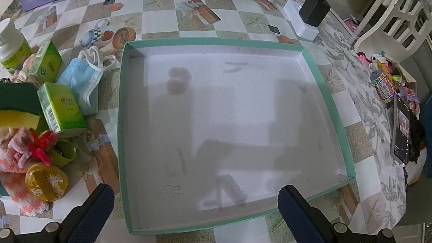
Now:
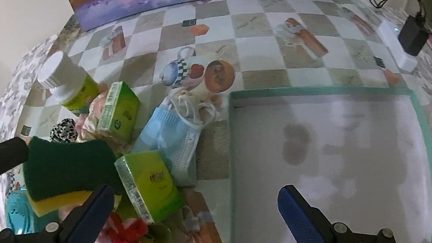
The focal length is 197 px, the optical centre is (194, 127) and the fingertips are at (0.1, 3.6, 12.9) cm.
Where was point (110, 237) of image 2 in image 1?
[28, 147]
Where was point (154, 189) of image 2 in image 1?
[63, 108]
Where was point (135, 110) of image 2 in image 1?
[57, 66]
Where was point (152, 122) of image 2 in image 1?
[68, 69]
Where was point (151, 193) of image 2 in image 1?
[60, 110]
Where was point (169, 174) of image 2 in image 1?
[77, 104]
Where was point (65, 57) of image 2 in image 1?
[11, 23]
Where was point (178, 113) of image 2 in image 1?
[87, 61]
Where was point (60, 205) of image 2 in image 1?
out of view
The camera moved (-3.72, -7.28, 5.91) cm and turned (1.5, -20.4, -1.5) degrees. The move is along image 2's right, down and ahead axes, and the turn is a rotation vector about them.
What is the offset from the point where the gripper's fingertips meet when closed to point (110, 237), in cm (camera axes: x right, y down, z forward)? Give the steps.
Same point in image 1: (28, 147)
Lens distortion: too large to triangulate
Depth by eye ~ 13.6 cm
Right of the camera ~ -7.1 cm
Down from the camera ~ 9.2 cm
From the fingertips = (right, down, depth) - fingertips = (-7.1, 9.2, 13.6) - (0.1, 3.6, 12.9) = (-7.2, 5.6, 0.7) cm
If I closed now, would that point be between the fingertips? no
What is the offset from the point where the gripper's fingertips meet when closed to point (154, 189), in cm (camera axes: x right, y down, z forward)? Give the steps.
Same point in image 1: (63, 108)
Lens distortion: too large to triangulate
Depth by eye ~ 16.2 cm
Right of the camera ~ -3.4 cm
Down from the camera ~ 5.4 cm
From the fingertips = (right, down, depth) - fingertips = (-3.4, 5.4, 16.2) - (0.1, 3.6, 12.9) = (-3.5, 1.8, 3.3) cm
If I closed now, would that point be between the fingertips? no
